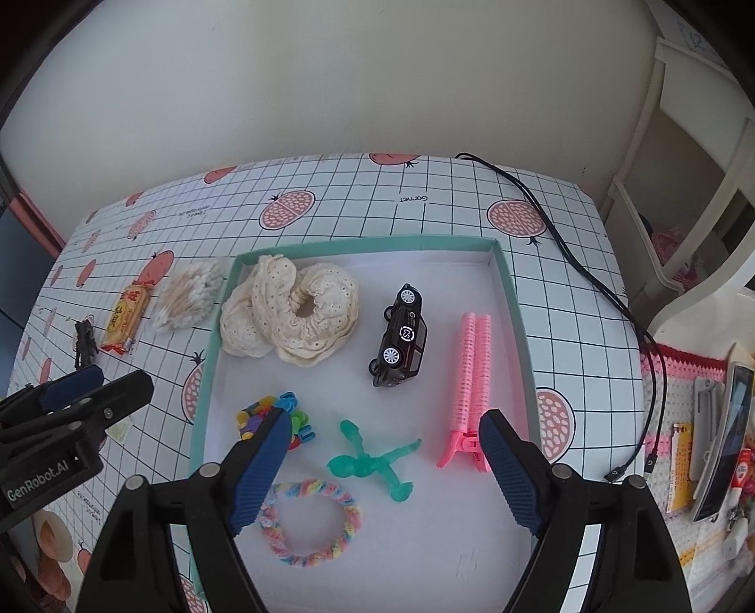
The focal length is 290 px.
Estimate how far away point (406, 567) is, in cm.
14.2
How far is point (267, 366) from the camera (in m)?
0.211
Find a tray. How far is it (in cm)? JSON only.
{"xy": [449, 548], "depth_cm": 14.6}
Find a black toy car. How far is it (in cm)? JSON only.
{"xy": [397, 362], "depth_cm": 17.3}
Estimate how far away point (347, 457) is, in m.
0.158
